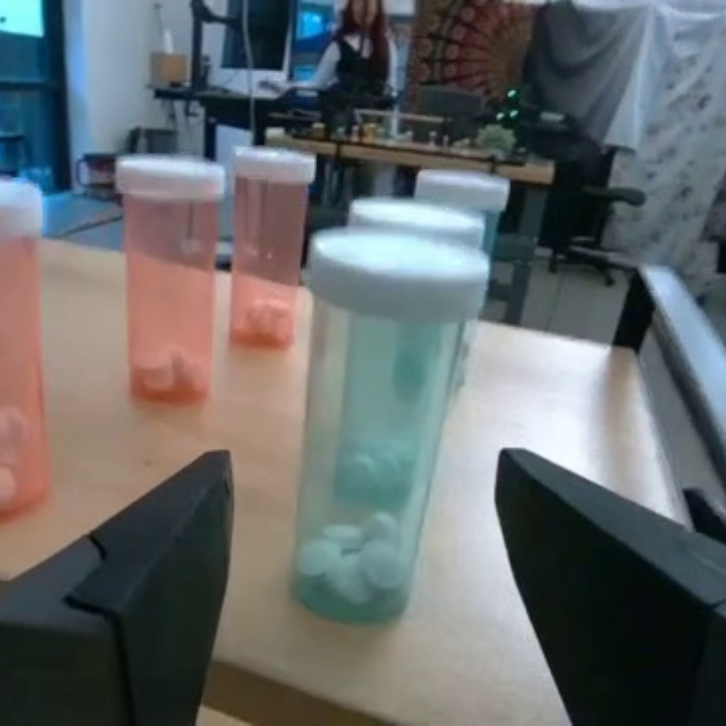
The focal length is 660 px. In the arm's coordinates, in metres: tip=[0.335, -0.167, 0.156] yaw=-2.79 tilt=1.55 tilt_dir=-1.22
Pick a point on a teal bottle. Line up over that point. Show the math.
Teal bottle: pixel (374, 412)
Where the gripper would land: (376, 472)
Gap right in the picture ≈ -0.001 m
Gap up in the picture ≈ -0.007 m, ignoring height (the point only appears above the landing spot because of the viewpoint)
Picture right, in the arm's axes = (cos(yaw), sin(yaw)) = (cos(-2.79), sin(-2.79)) = (-0.939, -0.344)
Picture up, in the arm's axes = (-sin(yaw), cos(yaw)) = (0.344, -0.939)
Move = gap right · picture right + gap up · picture up = -0.001 · (-0.939, -0.344) + (-0.007) · (0.344, -0.939) = (-0.001, 0.007) m
Target = tip + move = (0.335, -0.167) + (-0.001, 0.007) = (0.334, -0.160) m
Distance to move = √((-0.001)² + 0.007²) = 0.007 m
Lined up before the move (within 0.02 m)? 0.007 < 0.02, so yes
